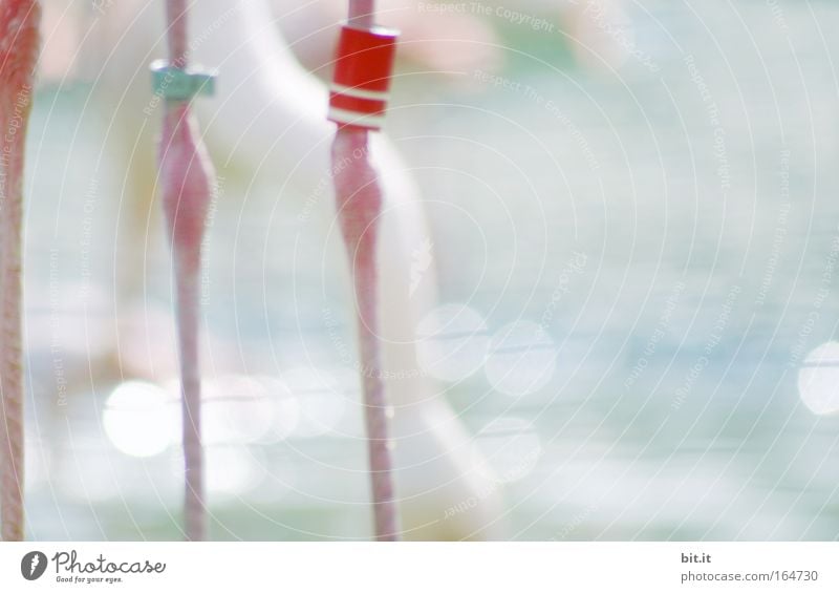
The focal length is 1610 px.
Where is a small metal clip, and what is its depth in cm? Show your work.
Position in the image: (181, 81)
Endpoints: (152, 77), (215, 86)
Size in pixels = sqrt((215 - 152)^2 + (86 - 77)^2) = 64 px
True size ≈ 2.2 cm
Distance from the camera = focal length * true size / size in pixels = 1610 * 2.2 / 64 = 55.3 cm
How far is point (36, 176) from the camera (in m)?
0.581
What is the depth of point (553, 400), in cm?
61.4
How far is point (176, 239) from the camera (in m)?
0.557
